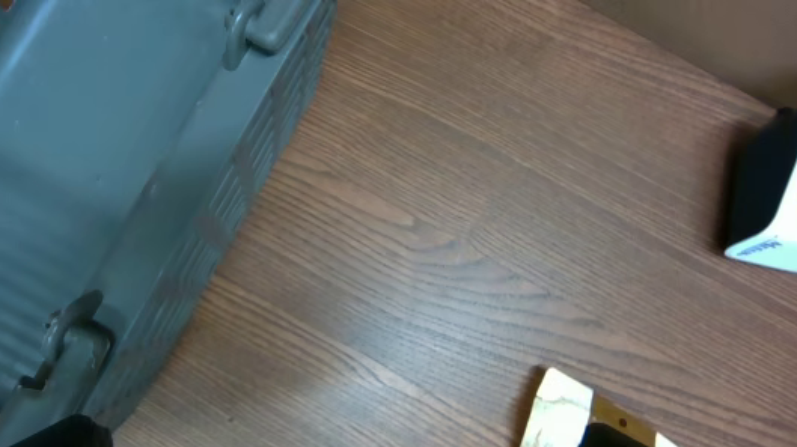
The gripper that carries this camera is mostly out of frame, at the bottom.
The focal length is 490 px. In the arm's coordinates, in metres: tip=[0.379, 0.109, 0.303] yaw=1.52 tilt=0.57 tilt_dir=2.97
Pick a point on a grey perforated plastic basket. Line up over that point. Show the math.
Grey perforated plastic basket: at (74, 122)
Going straight down, the gripper lands at: (307, 353)
Gap right in the picture ~ -0.192 m
Gap up in the picture ~ 0.184 m
Picture right, in the arm's axes = (cos(yaw), sin(yaw)) = (cos(1.52), sin(1.52)) = (0.051, 0.999)
Picture up, in the arm's axes = (-sin(yaw), cos(yaw)) = (-0.999, 0.051)
Move = gap right * picture right + gap up * picture up = -0.192 * (0.051, 0.999) + 0.184 * (-0.999, 0.051) = (-0.194, -0.182) m
Target = tip + move = (0.379, 0.109) + (-0.194, -0.182) = (0.185, -0.073) m
Distance to move = sqrt((-0.194)**2 + (-0.182)**2) = 0.266 m
Already lined up (within 0.02 m)? 0.266 >= 0.02, so no
